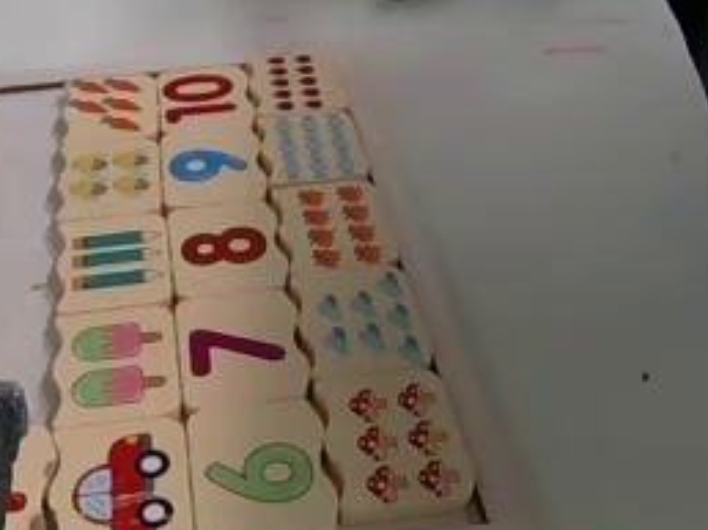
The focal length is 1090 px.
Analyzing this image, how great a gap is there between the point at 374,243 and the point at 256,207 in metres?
0.03

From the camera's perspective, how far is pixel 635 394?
239 millimetres

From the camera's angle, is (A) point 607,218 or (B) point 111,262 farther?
(A) point 607,218

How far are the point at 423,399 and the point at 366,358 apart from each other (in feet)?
0.06

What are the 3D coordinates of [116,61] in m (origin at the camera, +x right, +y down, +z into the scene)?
(-0.077, -0.066, 0.349)

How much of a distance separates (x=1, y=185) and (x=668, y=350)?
7.05 inches

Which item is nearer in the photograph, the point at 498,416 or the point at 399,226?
the point at 498,416

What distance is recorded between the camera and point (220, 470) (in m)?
0.21

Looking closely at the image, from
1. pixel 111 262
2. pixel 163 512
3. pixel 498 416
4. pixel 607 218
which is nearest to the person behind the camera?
pixel 163 512

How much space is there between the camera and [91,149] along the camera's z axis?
0.30 metres

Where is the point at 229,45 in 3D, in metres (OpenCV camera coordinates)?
(-0.042, -0.073, 0.358)

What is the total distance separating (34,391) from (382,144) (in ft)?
0.42

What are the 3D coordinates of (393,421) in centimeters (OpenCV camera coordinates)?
(0.8, 3.3, 22.5)

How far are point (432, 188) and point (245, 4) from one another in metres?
0.13

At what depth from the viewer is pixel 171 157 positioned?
298 millimetres

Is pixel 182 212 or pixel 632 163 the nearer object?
pixel 182 212

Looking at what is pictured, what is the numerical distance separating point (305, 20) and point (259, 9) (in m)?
0.02

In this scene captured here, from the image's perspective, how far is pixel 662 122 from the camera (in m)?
0.32

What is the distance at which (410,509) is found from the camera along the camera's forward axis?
0.683 feet

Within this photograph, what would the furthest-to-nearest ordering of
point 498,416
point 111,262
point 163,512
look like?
point 111,262, point 498,416, point 163,512

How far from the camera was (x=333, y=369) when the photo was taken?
23.6 cm

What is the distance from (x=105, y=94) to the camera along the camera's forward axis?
0.32 m

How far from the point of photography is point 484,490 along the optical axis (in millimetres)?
215
